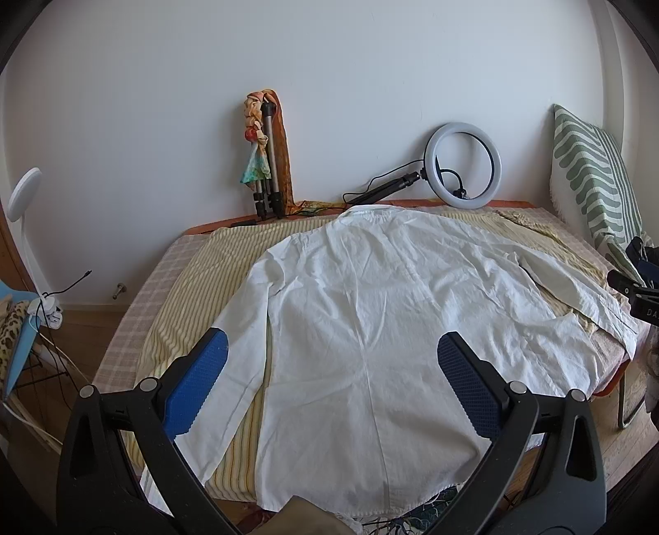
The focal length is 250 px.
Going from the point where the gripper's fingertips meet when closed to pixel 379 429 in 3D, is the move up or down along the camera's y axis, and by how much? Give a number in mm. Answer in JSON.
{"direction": "down", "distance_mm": 122}

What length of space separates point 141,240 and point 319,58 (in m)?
0.801

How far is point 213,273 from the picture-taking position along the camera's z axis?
18.81 inches

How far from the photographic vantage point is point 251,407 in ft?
0.778

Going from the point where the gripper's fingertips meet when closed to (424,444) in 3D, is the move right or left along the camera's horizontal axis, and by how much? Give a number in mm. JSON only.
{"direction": "right", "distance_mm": 87}

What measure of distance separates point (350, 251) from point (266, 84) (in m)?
0.479

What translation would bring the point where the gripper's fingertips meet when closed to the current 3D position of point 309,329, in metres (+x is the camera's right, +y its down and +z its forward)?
(-0.024, 0.052, 0.192)

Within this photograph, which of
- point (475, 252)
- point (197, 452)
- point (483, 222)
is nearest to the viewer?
point (197, 452)

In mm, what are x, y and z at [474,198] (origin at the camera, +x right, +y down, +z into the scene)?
(417, -187, 623)

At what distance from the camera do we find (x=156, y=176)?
60.3cm

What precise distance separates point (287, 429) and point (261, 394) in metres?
0.057

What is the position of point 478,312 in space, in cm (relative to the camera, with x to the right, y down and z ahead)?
(21.4, 7.1, 31.2)

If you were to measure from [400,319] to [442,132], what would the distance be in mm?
548

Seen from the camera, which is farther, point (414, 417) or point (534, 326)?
point (534, 326)

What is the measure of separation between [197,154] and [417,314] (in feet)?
2.175

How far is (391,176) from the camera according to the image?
2.203 ft

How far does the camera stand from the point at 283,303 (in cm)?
36.3

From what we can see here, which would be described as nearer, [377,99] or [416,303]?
[416,303]

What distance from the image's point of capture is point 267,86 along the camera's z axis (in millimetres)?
516

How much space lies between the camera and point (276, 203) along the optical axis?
654 millimetres

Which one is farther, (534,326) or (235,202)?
(235,202)

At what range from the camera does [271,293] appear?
0.381 m

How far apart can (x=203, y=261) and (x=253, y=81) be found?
0.468m

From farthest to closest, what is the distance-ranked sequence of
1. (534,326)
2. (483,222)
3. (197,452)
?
1. (483,222)
2. (534,326)
3. (197,452)

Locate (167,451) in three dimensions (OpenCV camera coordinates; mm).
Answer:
(-44, 51, 43)

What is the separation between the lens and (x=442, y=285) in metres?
0.378

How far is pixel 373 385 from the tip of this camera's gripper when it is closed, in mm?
151
